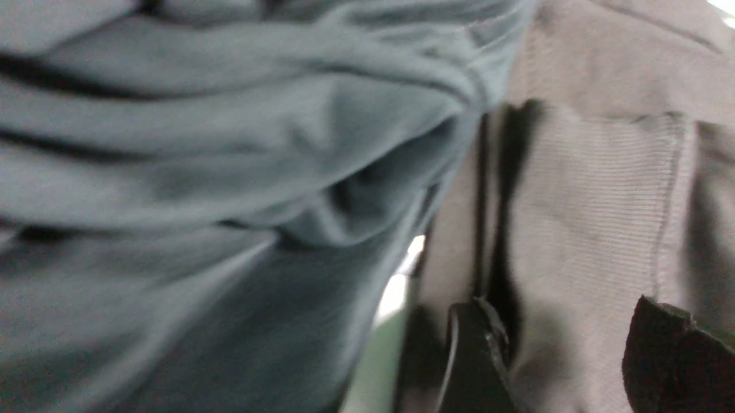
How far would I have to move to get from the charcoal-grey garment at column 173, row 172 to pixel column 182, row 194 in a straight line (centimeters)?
0.4
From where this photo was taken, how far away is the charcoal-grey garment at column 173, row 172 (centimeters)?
7.7
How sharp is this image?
Soft and somewhat blurry
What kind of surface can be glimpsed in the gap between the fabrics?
A pale, whitish-green surface shows through the gap, with a bright patch on it.
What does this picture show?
It is a close-up of a bunched blue-grey fabric on the left and a brownish-grey fabric with a ribbed section on the right, with dark gripper tips at the bottom edge.
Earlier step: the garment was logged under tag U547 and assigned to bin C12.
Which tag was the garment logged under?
The garment was logged under tag U547.
